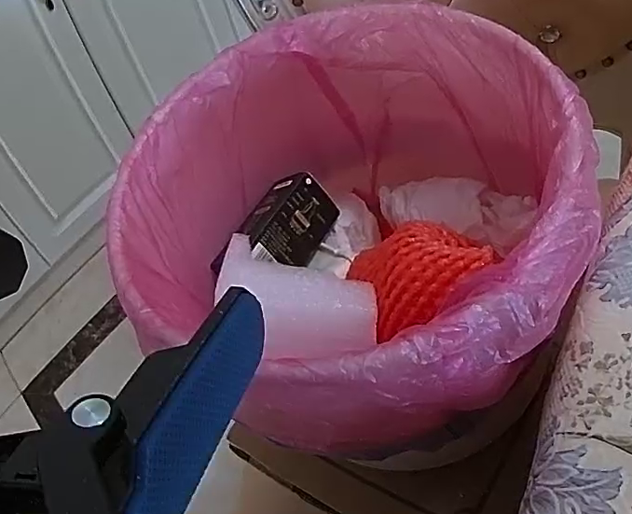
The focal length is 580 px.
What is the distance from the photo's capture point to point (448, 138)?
1.216 feet

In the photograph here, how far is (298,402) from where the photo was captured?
21.1cm

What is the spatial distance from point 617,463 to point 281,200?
25.5 centimetres

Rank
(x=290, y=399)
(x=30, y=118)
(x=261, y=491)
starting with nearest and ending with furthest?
(x=290, y=399)
(x=261, y=491)
(x=30, y=118)

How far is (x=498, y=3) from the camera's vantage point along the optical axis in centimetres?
46.1

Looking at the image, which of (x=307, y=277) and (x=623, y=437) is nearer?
(x=623, y=437)

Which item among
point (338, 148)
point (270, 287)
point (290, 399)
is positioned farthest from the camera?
point (338, 148)

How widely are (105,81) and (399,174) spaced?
1.077 metres

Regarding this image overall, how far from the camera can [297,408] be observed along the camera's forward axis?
8.51 inches

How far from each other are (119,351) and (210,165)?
1036 millimetres

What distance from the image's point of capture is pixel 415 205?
0.368 metres

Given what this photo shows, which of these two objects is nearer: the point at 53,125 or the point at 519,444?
the point at 519,444

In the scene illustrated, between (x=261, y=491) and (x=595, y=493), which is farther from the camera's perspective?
(x=261, y=491)

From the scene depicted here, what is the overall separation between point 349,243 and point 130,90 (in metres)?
1.111

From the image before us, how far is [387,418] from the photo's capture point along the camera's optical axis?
0.219 metres

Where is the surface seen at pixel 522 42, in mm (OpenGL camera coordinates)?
(103, 109, -263)

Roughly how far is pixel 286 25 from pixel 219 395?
0.921ft

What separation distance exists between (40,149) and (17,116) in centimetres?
10.3

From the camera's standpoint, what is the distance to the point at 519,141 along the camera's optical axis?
31.2cm

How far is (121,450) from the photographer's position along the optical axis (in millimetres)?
81

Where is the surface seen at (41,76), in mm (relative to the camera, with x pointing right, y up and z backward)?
(-637, 356, -1144)

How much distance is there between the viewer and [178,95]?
0.326 m

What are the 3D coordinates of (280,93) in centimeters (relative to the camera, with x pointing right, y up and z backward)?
(-2.5, 10.3, -36.2)
